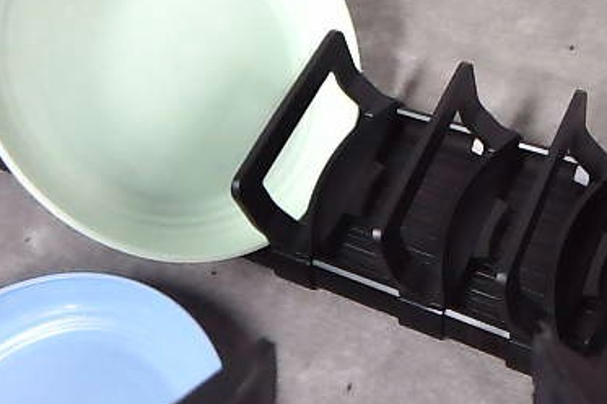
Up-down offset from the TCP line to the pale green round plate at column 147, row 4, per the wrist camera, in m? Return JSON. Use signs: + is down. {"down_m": -0.023}
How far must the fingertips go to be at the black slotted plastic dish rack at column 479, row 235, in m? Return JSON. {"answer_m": 0.250}
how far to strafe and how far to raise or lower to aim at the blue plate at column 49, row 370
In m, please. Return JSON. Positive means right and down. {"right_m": -0.179, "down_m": 0.152}
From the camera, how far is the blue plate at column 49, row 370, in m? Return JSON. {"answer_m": 0.376}
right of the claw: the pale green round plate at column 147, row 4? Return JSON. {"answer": false}
